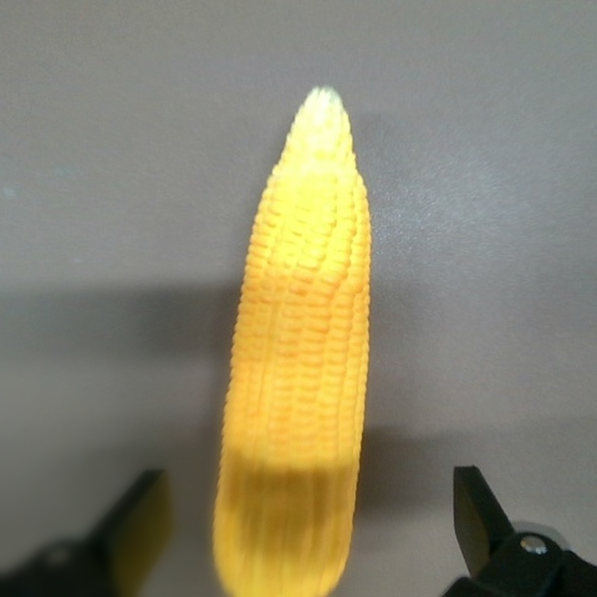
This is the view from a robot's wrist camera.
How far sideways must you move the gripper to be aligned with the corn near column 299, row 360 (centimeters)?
Left 0.3 centimeters

